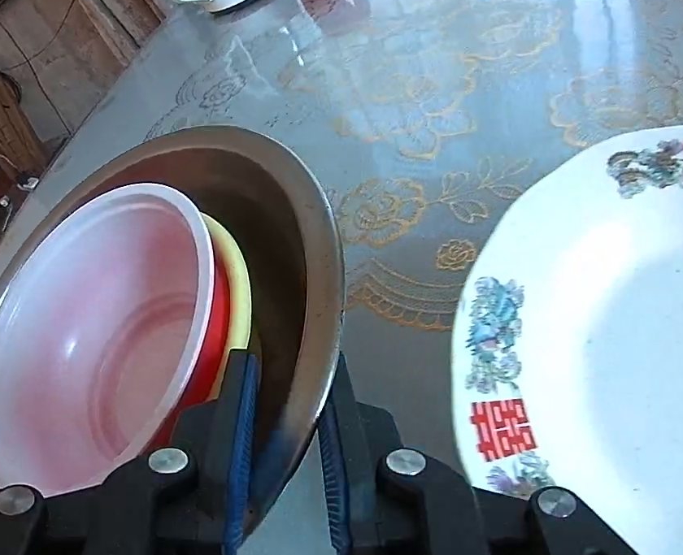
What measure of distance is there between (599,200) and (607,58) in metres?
0.184

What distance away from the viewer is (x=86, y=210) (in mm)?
159

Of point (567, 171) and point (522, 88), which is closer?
point (567, 171)

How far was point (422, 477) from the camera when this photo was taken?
76 millimetres

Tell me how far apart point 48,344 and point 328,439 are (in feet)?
0.434

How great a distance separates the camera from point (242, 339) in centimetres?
11.8

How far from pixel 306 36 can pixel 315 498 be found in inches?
17.78

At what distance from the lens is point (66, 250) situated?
0.545ft

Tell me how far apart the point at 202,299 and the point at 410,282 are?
6.00 inches

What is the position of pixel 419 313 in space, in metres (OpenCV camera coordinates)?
(0.038, 0.018, 0.240)

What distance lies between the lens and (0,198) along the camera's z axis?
5.680 ft

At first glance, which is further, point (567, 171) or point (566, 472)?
point (567, 171)

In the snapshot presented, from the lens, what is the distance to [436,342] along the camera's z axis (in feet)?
0.746

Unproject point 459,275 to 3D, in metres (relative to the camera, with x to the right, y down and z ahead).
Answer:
(0.059, 0.000, 0.244)

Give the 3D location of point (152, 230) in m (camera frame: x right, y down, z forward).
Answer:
(-0.061, -0.015, 0.152)

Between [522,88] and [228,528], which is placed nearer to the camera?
[228,528]

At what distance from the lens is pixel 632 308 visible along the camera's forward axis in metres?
0.176

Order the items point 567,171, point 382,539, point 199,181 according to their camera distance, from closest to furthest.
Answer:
point 382,539 → point 199,181 → point 567,171

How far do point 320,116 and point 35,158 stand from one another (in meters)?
1.816

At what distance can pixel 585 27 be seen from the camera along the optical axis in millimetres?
319

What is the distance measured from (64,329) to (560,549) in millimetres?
177

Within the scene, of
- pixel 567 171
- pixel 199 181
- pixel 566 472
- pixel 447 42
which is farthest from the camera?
pixel 447 42

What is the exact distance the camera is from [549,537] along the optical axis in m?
0.062
